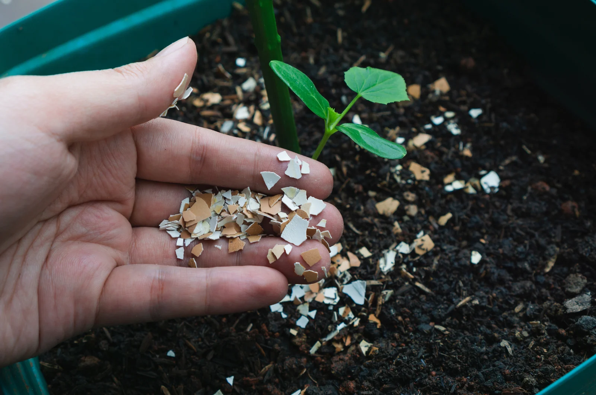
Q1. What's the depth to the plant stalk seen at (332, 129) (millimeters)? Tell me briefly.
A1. Roughly 233 mm.

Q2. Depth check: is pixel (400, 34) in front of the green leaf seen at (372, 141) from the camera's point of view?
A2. No.

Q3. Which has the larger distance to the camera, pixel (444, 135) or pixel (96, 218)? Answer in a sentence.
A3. It's pixel (444, 135).

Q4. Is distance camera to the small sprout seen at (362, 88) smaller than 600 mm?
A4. Yes.

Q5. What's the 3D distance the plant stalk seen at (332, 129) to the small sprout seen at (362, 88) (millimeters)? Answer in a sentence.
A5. It comes to 22 mm.

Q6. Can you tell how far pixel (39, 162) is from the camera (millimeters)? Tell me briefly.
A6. 210 mm, roughly.

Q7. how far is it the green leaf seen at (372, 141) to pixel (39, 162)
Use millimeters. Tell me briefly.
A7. Looks like 116 mm.

